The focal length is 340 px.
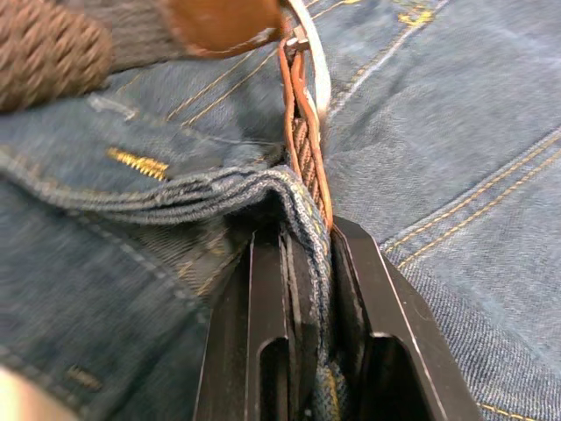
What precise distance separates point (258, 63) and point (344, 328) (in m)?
0.114

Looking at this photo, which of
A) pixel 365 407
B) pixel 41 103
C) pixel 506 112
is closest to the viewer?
pixel 365 407

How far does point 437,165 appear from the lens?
0.125 m

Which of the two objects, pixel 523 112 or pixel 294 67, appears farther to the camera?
pixel 523 112

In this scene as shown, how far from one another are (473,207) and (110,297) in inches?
4.68

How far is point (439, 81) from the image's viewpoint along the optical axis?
0.474ft

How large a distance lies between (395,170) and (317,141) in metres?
0.045

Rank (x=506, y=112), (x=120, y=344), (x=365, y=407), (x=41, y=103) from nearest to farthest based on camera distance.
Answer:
1. (x=365, y=407)
2. (x=120, y=344)
3. (x=41, y=103)
4. (x=506, y=112)

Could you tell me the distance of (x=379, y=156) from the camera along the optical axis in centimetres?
12.5

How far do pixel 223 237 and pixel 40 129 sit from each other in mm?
68

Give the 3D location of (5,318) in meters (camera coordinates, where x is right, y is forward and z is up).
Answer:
(-0.070, 0.086, -0.028)

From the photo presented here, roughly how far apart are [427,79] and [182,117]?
0.103 m

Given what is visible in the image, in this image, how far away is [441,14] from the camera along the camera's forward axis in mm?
169

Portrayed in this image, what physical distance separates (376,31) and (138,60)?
0.108m

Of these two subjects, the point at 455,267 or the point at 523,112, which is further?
the point at 523,112

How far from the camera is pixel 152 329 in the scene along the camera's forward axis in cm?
8.8

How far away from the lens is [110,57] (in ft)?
0.408

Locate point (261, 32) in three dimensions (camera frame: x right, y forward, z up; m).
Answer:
(-0.006, 0.118, 0.061)

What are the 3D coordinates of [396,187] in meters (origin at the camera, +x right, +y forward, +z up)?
(0.040, 0.119, 0.008)

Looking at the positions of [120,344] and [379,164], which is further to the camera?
[379,164]

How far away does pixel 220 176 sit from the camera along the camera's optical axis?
7.9 centimetres

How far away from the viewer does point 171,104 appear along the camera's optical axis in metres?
0.127

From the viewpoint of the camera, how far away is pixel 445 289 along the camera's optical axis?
0.102 metres
